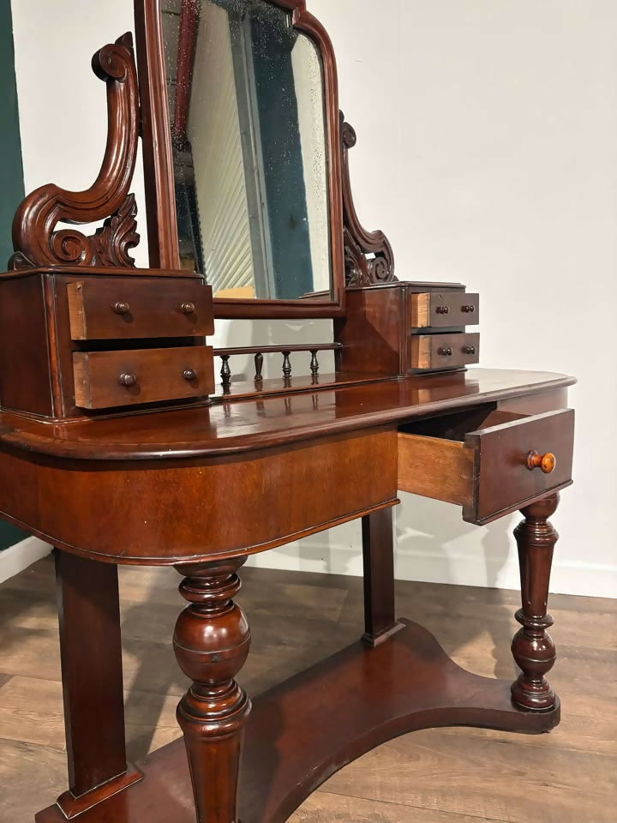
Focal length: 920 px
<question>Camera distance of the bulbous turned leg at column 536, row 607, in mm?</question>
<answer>Somewhere near 2186 mm.</answer>
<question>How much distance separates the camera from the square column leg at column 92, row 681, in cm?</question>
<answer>189.0 cm, roughly.</answer>
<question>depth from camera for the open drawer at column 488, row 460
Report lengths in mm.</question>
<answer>1677 mm, roughly.</answer>
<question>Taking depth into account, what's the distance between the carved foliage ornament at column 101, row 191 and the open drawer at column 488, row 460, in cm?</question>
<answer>They're about 90.5 cm apart.</answer>
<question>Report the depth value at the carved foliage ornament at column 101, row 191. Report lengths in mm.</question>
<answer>1793 mm.</answer>
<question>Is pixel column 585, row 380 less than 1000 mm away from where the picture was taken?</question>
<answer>No</answer>
